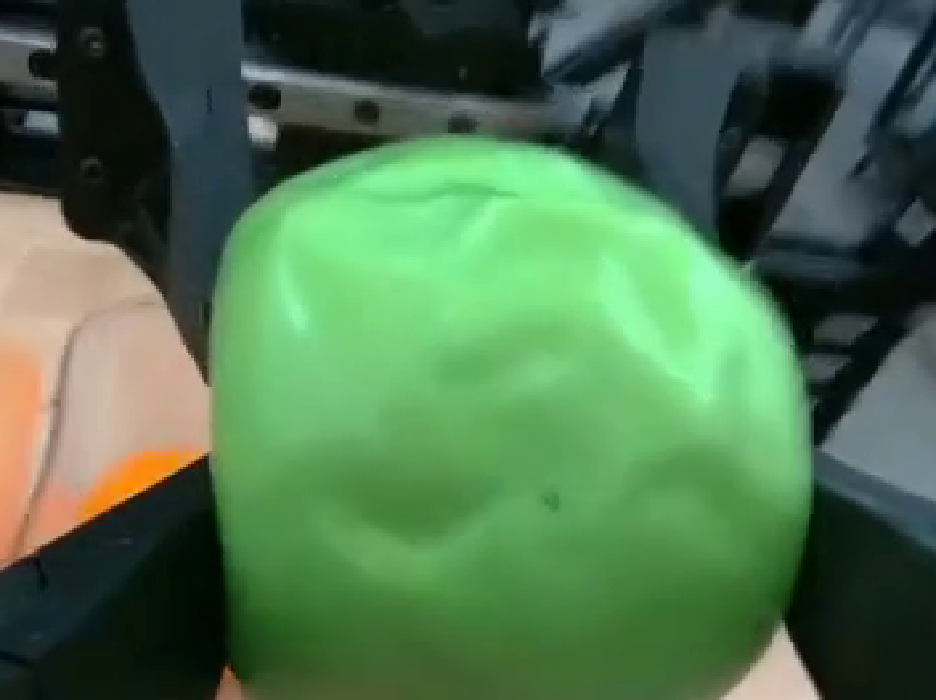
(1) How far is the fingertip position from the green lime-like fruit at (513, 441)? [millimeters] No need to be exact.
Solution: Approximately 33 mm.
